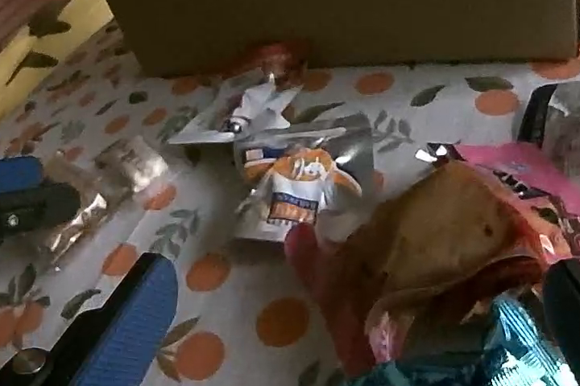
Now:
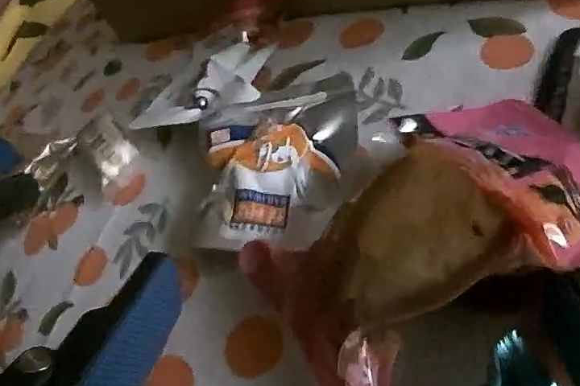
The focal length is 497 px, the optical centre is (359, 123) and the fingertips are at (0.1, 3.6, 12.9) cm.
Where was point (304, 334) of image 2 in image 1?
[329, 310]
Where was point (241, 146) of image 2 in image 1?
[276, 161]
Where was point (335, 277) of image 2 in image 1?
[371, 258]
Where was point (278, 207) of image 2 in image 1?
[308, 209]
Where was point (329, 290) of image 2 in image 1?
[361, 271]
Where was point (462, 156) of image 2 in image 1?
[483, 176]
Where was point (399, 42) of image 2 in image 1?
[407, 91]
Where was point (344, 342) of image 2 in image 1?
[369, 311]
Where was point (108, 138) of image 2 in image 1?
[140, 153]
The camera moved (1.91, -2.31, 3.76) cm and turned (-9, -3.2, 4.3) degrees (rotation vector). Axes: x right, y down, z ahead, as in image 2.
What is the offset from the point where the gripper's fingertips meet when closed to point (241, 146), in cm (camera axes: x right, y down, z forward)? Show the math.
In image 1: (276, 161)
Lens distortion: small
Corrected for the turn = (276, 161) rotated by (9, 3.2, -4.3) degrees = (304, 88)
Shift in x = 304 − 241 = 63 px
Pixels from centre = 304 − 359 = -55 px
Depth = (focal length × move right − pixels from centre × move ahead) ÷ shift = (497 × 1.91 − (-55) × 3.76) ÷ 63 = (949.27 − (-206.8)) ÷ 63 = 1156.07 ÷ 63 = 18.4 cm
Right of the camera = (x − centre x) × depth ÷ focal length = (241 − 359) × 18.4 ÷ 497 = -4.4 cm
Down from the camera = (y − centre y) × depth ÷ focal length = (146 − 123) × 18.4 ÷ 497 = 0.9 cm
Offset = (right, down, depth) − fingertips = (-4.4, 0.9, 18.4) − (0.1, 3.6, 12.9) = (-4.5, -2.7, 5.5) cm
Would closing now pinch that exact spot? no
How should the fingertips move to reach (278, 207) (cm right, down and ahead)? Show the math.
In image 1: (308, 209)
Lens distortion: small
Corrected for the turn = (308, 209) rotated by (9, 3.2, -4.3) degrees = (340, 132)
Shift in y = 132 − 207 = -75 px
Pixels from centre = 132 − 123 = 9 px
Depth = (focal length × move down − pixels from centre × move ahead) ÷ shift = (497 × (-2.31) − 9 × 3.76) ÷ (-75) = (-1148.07 − 33.84) ÷ (-75) = -1181.91 ÷ (-75) = 15.8 cm
Right of the camera = (x − centre x) × depth ÷ focal length = (278 − 359) × 15.8 ÷ 497 = -2.6 cm
Down from the camera = (y − centre y) × depth ÷ focal length = (207 − 123) × 15.8 ÷ 497 = 2.7 cm
Offset = (right, down, depth) − fingertips = (-2.6, 2.7, 15.8) − (0.1, 3.6, 12.9) = (-2.7, -0.9, 2.9) cm
Would closing now pinch that exact spot? no
